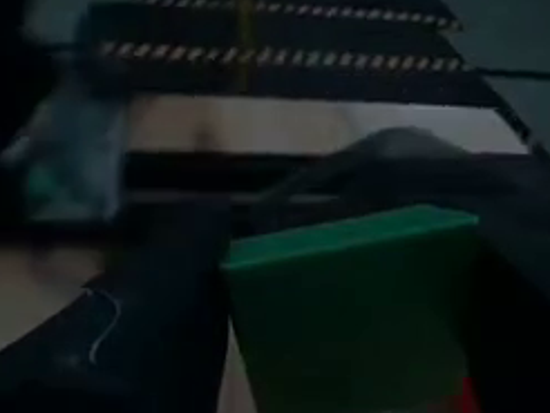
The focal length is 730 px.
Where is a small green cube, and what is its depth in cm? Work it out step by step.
Position in the image: (347, 289)
Edge pixels: (238, 340), (464, 296)
Size in the image = sqrt((464 - 238)^2 + (340 - 296)^2) = 230 px
Real size: about 3.0 cm
Distance = focal length * real size / size in the image = 730 * 3.0 / 230 = 9.5 cm
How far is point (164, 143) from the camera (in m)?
0.494
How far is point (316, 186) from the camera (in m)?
0.396
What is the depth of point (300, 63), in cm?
268.8
